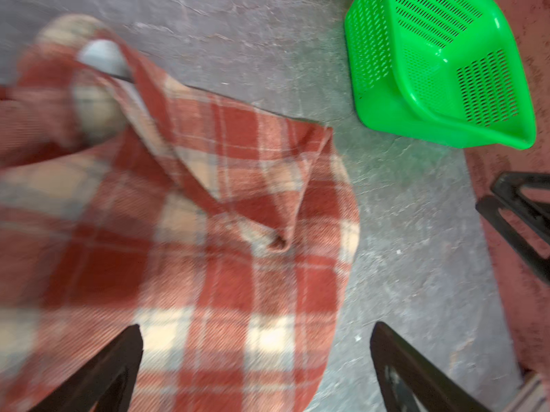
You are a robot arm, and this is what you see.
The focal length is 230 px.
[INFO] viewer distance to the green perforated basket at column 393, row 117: 337 mm
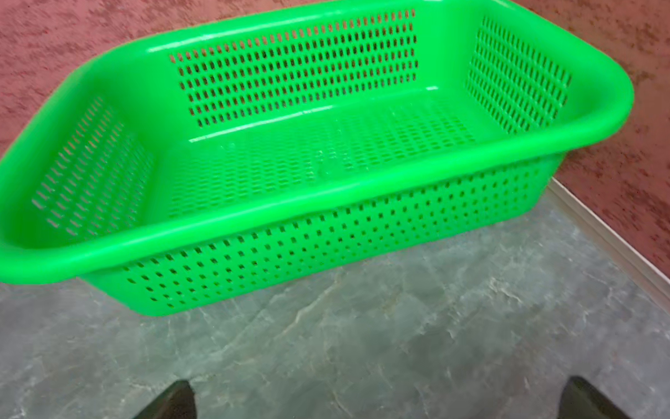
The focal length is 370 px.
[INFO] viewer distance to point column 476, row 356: 209 mm
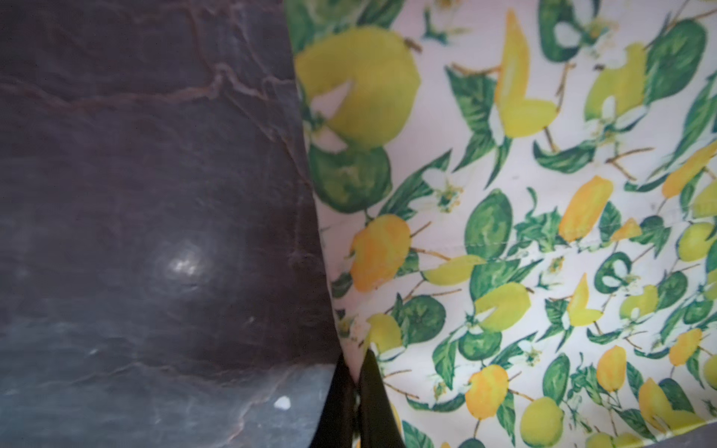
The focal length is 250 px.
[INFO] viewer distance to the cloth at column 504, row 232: 96 mm
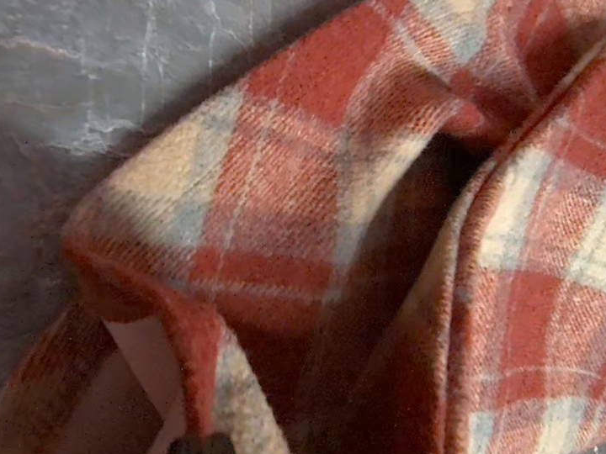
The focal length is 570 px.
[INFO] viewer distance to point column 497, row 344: 234 mm
